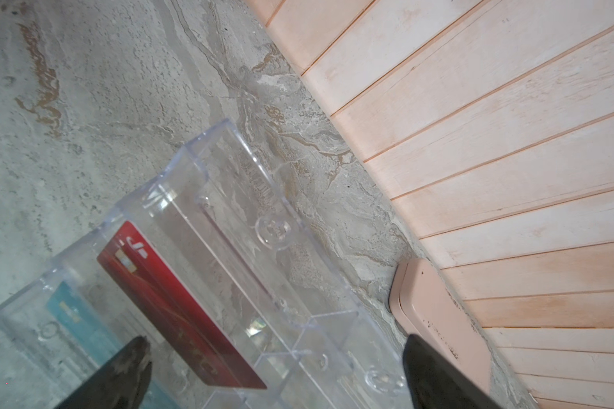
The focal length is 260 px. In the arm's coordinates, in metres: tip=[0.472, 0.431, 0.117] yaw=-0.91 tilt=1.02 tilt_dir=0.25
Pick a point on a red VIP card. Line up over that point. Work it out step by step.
Red VIP card: pixel (138, 269)
Spot straight below the gripper: (196, 342)
Gap right in the picture ≈ -0.048 m
Gap up in the picture ≈ 0.027 m
Picture right, in the arm's axes = (cos(yaw), sin(yaw)) = (cos(-0.91), sin(-0.91)) = (0.614, -0.790)
Picture up, in the arm's axes = (-sin(yaw), cos(yaw)) = (0.790, 0.614)
Move = gap right · picture right + gap up · picture up = -0.048 · (0.614, -0.790) + 0.027 · (0.790, 0.614) = (-0.008, 0.054) m
Target = tip + move = (0.472, 0.431) + (-0.008, 0.054) = (0.464, 0.485) m
Distance to move = √((-0.008)² + 0.054²) = 0.055 m
Already lined up (within 0.02 m)? 0.055 ≥ 0.02, so no
